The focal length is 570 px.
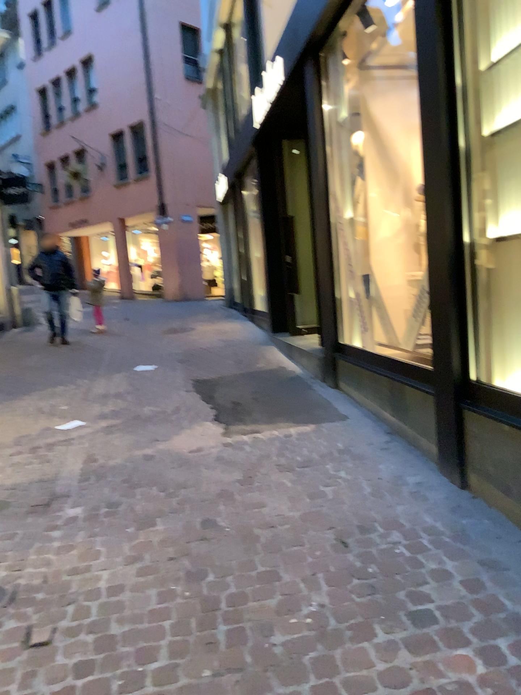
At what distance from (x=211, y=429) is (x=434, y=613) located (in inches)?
100

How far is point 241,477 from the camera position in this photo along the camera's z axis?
10.9 ft

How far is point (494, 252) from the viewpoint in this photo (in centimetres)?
276

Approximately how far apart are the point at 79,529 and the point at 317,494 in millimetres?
1224

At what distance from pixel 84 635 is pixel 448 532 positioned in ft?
5.02

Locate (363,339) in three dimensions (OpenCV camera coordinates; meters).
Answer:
(0.84, 0.00, 4.60)

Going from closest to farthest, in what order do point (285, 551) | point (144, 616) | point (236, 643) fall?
point (236, 643) < point (144, 616) < point (285, 551)

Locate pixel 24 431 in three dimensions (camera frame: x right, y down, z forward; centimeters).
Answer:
(-196, 76, 477)

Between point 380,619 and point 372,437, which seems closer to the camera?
point 380,619

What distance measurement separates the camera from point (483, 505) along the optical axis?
9.03 feet

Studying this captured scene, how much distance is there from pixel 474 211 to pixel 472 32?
867 mm

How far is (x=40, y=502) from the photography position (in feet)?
10.7

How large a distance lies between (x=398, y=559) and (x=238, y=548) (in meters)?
0.69

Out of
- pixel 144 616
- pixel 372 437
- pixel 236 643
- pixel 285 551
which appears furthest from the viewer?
pixel 372 437

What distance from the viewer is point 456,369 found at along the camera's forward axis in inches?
110

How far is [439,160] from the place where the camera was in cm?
277

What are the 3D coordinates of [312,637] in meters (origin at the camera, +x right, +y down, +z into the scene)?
(0.17, 0.98, 1.89)

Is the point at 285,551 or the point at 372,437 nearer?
the point at 285,551

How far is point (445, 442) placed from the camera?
2.88m

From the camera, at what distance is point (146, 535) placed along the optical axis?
2.74 metres

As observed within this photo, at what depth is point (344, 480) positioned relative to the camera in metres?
3.16

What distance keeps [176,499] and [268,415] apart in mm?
1462
